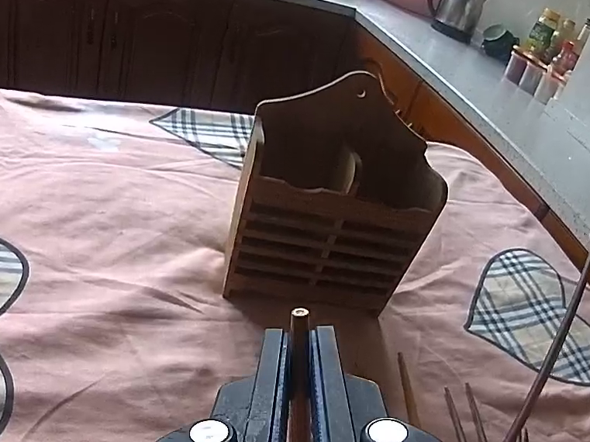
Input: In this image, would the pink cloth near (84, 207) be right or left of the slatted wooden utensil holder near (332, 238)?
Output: left
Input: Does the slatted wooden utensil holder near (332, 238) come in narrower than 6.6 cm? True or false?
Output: false
